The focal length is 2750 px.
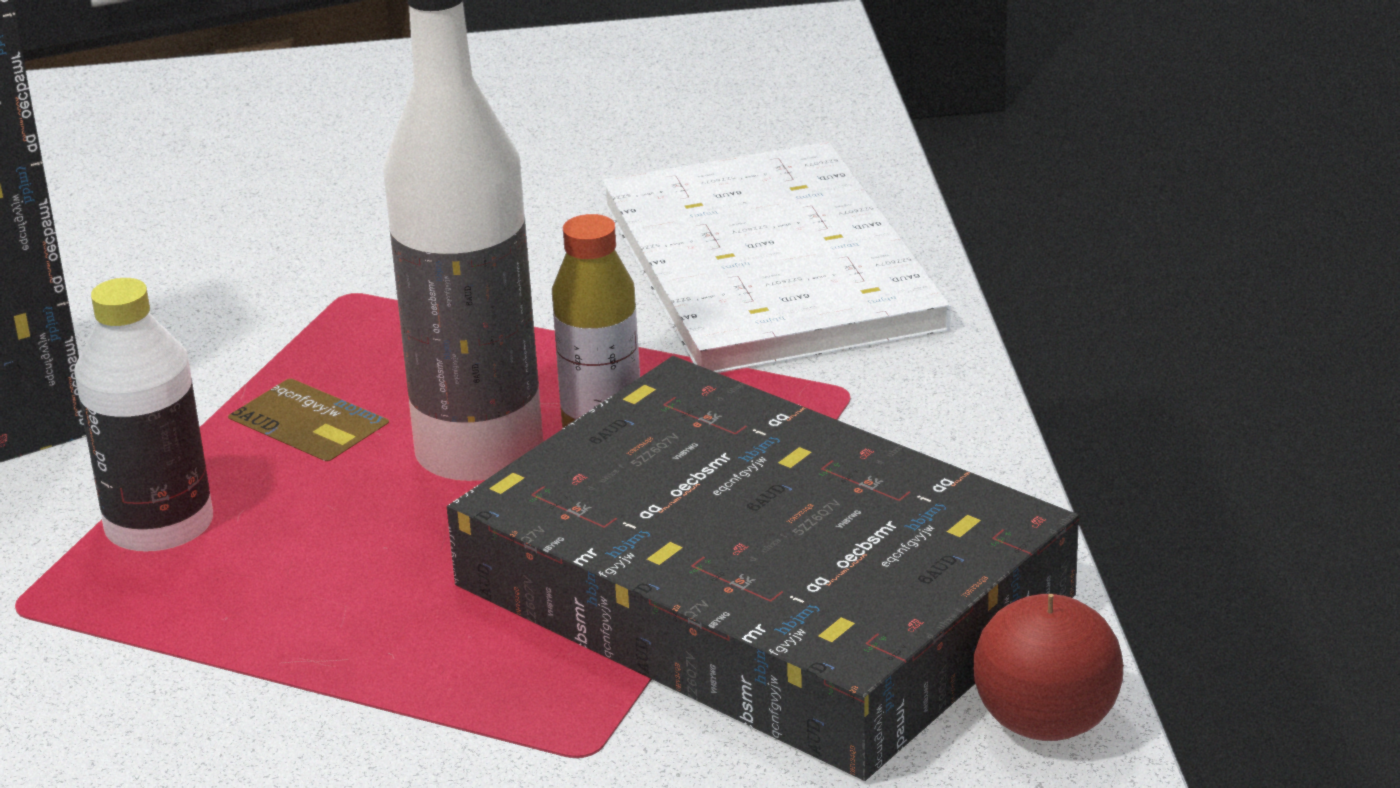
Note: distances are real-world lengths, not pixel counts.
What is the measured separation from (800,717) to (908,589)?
0.089m

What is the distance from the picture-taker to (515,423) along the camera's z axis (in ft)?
5.177

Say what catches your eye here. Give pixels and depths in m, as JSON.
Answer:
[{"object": "bottle", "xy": [141, 424], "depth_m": 1.496}, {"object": "book", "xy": [772, 258], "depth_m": 1.757}]

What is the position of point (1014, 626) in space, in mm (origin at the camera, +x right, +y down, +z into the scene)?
(154, 114, 1347)

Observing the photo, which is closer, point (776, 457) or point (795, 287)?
point (776, 457)

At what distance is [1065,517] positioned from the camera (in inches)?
56.65

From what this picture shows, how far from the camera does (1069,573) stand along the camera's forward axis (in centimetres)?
145.5

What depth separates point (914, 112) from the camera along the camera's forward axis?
3.424 meters

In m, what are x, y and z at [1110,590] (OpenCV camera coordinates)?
(0.385, 0.185, 2.583)

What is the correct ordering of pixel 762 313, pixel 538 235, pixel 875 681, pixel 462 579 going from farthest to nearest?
pixel 538 235
pixel 762 313
pixel 462 579
pixel 875 681

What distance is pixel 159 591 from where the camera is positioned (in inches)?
59.31

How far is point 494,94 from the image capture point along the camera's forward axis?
2.024m

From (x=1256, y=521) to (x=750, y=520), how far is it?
1.325 m

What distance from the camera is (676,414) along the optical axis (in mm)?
1539

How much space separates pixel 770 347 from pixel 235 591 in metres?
0.372

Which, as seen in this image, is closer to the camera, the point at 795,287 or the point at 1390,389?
the point at 795,287

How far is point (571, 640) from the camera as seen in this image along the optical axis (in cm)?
145.3

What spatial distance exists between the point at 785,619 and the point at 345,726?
233mm
